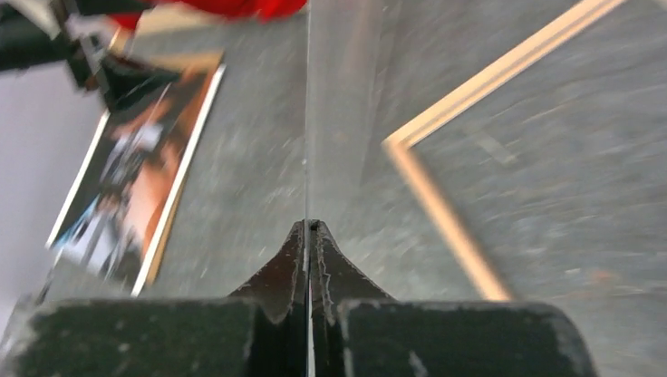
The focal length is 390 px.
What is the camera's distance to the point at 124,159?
0.719 metres

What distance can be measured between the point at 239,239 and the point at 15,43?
0.343m

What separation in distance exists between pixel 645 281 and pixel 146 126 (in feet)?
2.463

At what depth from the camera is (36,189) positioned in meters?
0.748

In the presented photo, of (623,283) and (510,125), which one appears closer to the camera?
(623,283)

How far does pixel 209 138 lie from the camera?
640mm

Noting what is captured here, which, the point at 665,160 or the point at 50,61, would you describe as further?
the point at 665,160

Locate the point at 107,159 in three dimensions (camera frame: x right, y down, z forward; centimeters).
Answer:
(-44.4, -5.8, 74.3)

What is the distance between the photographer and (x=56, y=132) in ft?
2.501

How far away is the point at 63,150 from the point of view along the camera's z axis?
0.781 m

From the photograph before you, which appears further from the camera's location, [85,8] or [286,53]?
[286,53]

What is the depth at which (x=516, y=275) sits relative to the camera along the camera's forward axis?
40.2 centimetres

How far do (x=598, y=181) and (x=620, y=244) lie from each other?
6.2cm

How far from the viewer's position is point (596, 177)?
1.298 feet

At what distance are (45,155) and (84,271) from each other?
0.849ft

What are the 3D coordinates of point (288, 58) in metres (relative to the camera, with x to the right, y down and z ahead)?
(-0.071, -0.205, 0.613)

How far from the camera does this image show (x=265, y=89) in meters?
0.615

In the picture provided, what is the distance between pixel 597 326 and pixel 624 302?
0.032 m

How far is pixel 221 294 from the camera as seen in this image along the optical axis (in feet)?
1.791

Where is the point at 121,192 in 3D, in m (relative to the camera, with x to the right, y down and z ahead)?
(-0.388, 0.007, 0.696)

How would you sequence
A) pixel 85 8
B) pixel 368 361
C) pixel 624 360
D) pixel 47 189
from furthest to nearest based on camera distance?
1. pixel 47 189
2. pixel 85 8
3. pixel 624 360
4. pixel 368 361

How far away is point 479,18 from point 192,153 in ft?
1.545

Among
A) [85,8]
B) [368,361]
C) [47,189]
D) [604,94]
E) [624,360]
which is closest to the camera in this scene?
[368,361]
